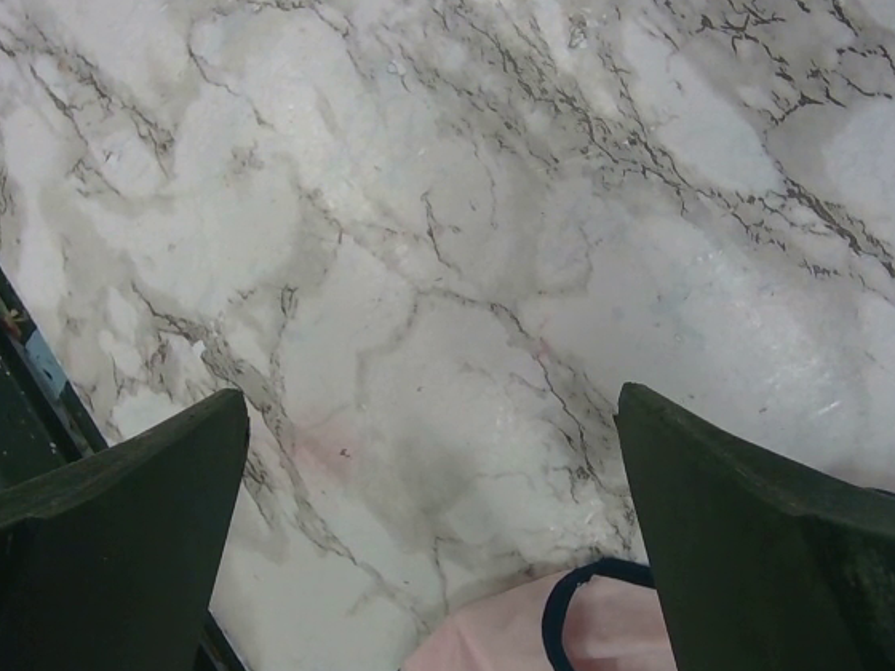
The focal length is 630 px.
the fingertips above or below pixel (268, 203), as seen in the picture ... below
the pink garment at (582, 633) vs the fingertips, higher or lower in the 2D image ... lower
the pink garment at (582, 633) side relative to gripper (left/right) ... right
